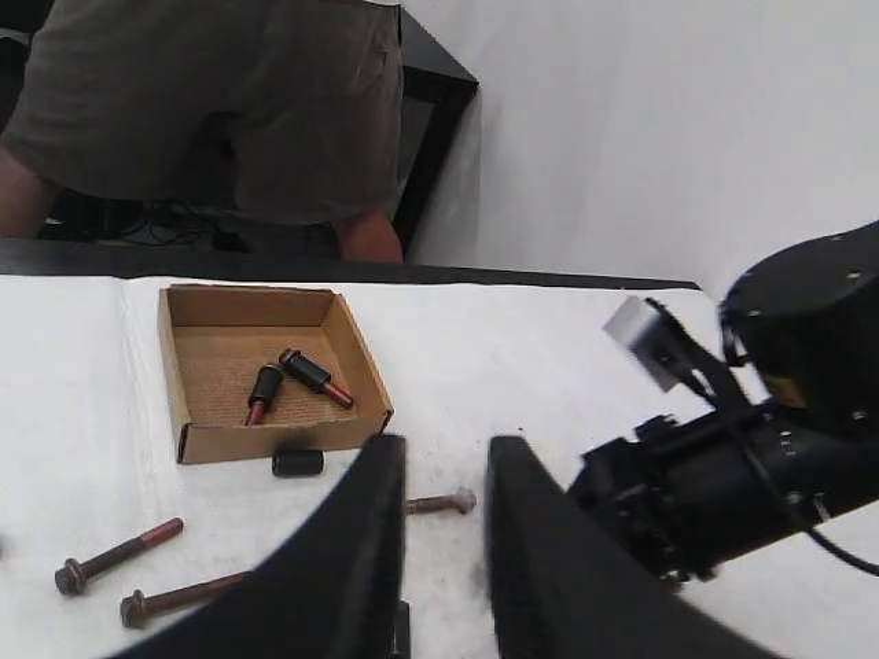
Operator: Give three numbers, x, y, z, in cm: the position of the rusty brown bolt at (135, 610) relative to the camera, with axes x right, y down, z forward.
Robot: (-16.4, 16.7, 36.8)
